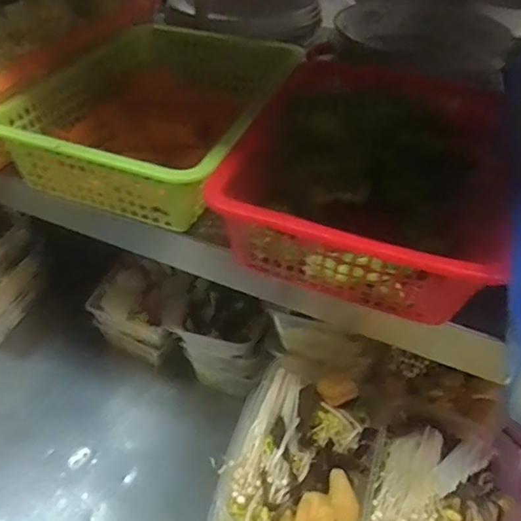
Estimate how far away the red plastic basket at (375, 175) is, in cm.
38.7
